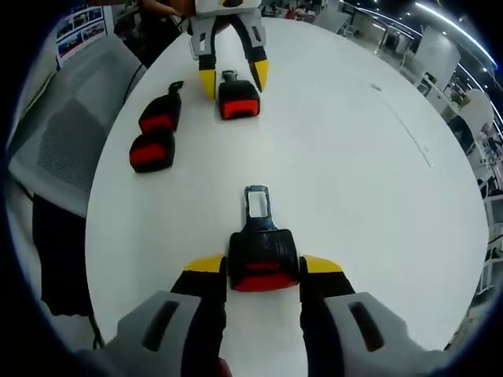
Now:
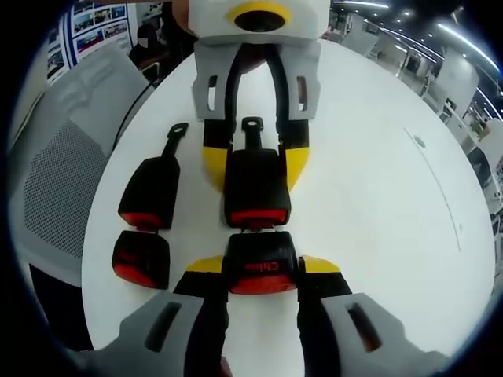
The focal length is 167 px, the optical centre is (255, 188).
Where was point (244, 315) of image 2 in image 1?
[222, 175]
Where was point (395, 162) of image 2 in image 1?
[342, 94]
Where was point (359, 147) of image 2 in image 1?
[307, 84]
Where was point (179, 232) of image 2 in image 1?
[176, 135]
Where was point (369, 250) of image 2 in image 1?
[319, 137]
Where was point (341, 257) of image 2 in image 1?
[294, 138]
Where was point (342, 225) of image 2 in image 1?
[292, 122]
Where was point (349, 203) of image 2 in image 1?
[297, 112]
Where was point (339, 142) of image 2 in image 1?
[290, 82]
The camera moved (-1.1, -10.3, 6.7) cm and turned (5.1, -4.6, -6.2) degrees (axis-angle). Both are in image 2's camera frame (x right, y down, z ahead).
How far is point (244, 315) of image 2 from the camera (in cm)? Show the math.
In image 1: (222, 175)
Lens distortion: too large to triangulate
Estimated depth ~ 10.5 cm
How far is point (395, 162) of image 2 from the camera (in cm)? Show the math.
In image 1: (342, 94)
Lens distortion: too large to triangulate
Estimated depth ~ 19.6 cm
